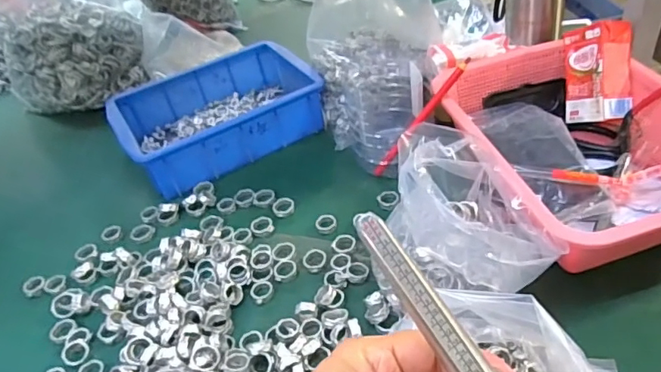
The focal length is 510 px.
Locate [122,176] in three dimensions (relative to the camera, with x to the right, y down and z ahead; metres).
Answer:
(-0.272, -0.013, 0.702)

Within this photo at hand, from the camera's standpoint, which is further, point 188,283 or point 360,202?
point 360,202

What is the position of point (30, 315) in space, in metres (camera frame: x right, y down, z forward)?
(-0.293, 0.128, 0.534)

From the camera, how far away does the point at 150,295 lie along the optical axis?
49.1 cm

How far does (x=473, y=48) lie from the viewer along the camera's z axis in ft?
1.983

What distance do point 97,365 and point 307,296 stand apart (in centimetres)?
18.6

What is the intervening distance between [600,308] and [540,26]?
1.216ft

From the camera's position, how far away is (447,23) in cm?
69.7

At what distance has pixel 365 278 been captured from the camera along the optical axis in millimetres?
474

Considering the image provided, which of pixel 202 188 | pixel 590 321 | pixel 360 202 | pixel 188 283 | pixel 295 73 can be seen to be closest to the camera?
pixel 590 321

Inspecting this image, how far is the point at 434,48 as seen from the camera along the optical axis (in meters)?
0.607

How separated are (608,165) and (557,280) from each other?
151 millimetres

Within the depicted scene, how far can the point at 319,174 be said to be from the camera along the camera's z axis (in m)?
0.614

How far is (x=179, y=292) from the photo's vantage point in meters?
0.490

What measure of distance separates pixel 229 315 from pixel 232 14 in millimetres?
681

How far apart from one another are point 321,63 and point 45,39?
392 millimetres

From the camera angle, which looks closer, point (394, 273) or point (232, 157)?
point (394, 273)

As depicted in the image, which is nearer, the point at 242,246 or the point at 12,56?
the point at 242,246

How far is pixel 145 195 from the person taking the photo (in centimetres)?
68.2

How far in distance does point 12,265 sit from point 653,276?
0.642 meters

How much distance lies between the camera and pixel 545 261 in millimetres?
379

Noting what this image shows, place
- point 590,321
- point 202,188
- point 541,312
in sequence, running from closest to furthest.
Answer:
point 541,312 < point 590,321 < point 202,188

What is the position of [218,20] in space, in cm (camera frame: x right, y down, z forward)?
(-20.3, -30.6, 95.8)
